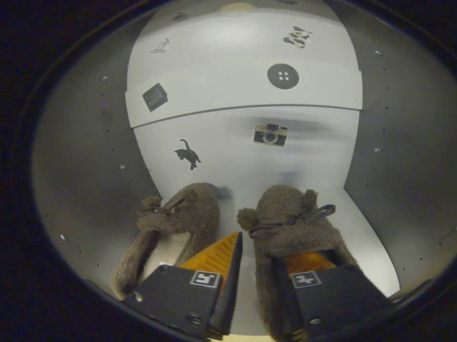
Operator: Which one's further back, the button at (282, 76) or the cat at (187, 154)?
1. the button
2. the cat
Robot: 2.
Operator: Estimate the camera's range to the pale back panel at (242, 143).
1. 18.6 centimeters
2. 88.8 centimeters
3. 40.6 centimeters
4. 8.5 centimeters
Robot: 1.
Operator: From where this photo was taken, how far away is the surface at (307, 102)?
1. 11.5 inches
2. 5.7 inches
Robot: 2.
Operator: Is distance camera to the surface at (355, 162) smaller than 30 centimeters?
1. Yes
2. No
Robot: 1.
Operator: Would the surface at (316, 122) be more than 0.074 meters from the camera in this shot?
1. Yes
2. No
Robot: 1.
